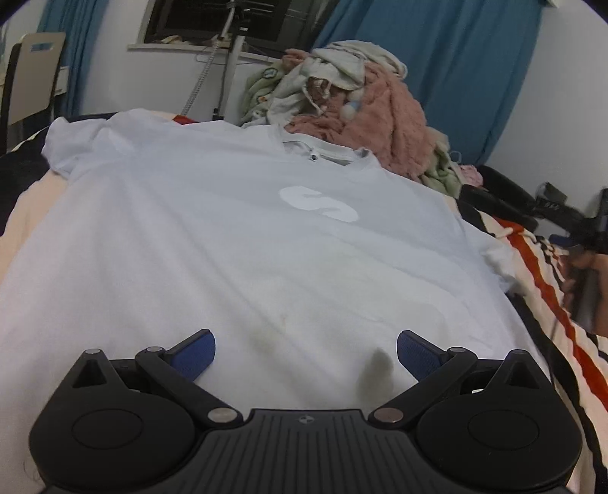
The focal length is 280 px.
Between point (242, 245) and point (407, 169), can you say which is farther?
point (407, 169)

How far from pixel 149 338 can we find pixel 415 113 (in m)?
1.25

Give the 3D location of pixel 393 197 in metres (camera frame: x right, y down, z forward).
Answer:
(0.137, -0.106, 0.429)

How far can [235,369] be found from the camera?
146mm

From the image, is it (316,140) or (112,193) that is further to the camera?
(316,140)

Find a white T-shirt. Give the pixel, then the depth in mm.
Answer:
[236, 236], 242 mm

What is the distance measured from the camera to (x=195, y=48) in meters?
1.08

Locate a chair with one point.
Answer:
(30, 76)

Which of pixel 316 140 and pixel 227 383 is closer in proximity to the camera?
pixel 227 383

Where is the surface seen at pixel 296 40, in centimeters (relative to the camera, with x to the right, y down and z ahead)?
(-6.4, -129.6, 126.0)

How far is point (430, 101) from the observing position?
141.6 cm

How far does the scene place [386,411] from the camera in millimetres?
62

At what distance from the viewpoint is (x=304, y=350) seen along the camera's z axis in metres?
0.17

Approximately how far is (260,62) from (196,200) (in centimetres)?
133.2

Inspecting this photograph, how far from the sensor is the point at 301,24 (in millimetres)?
1197

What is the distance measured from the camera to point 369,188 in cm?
43.2

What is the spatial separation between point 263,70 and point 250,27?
0.49 meters

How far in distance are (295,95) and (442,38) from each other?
3.721 ft

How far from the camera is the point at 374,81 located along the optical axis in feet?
2.95
